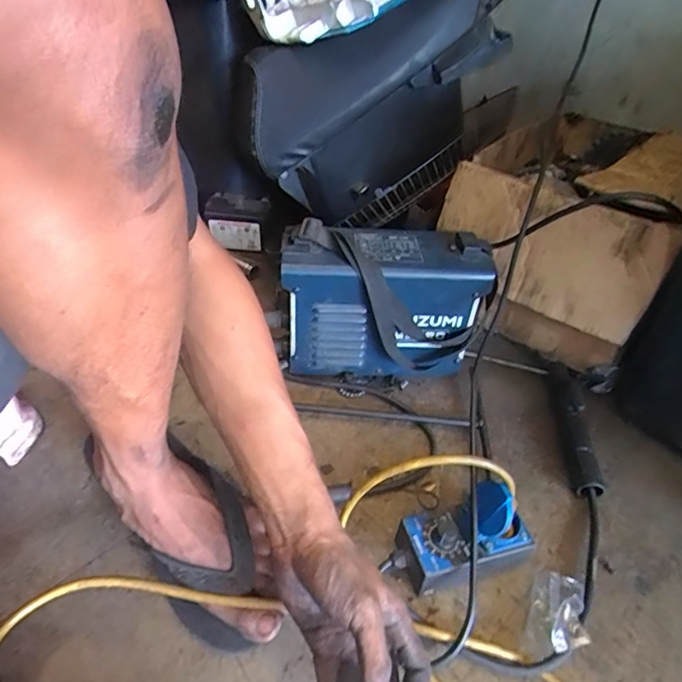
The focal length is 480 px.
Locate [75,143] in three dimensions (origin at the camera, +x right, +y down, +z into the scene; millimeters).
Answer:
(-87, -65, 158)

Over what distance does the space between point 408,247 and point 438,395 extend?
0.681 ft

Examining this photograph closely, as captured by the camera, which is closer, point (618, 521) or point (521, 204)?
point (618, 521)

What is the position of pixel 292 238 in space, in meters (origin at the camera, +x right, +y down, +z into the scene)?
(-0.060, -0.127, 0.602)

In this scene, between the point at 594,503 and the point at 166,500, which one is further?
the point at 594,503

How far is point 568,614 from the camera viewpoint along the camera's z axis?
44.2 centimetres

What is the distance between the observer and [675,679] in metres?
0.42

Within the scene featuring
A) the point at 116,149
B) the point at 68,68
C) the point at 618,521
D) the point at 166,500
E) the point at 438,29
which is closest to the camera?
the point at 68,68

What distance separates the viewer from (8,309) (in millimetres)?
214

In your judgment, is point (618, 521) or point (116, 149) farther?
point (618, 521)

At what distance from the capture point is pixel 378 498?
532 millimetres

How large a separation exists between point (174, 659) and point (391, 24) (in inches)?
33.85

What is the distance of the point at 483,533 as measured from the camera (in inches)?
17.80

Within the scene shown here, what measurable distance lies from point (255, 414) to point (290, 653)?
220mm

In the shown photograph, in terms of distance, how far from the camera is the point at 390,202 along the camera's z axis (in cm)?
66.9

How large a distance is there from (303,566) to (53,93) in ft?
1.00

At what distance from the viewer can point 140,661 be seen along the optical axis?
0.41 m

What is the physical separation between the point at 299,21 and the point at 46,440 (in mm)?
679

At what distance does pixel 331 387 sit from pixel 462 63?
0.58 meters

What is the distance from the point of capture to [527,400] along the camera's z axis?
659 mm

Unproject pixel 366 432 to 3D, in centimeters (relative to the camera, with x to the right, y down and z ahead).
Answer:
(3.3, 11.6, 61.3)

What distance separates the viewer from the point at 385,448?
596 mm

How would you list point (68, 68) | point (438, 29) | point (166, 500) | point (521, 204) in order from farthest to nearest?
point (438, 29), point (521, 204), point (166, 500), point (68, 68)
